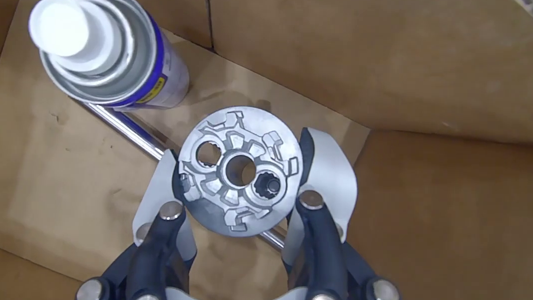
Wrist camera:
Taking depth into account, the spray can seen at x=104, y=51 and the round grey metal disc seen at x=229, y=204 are 7 centimeters apart.
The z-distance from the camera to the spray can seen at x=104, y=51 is 8 centimeters.
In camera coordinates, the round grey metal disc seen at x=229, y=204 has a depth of 10 centimeters.
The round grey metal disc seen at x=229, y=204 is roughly 5 centimeters across.
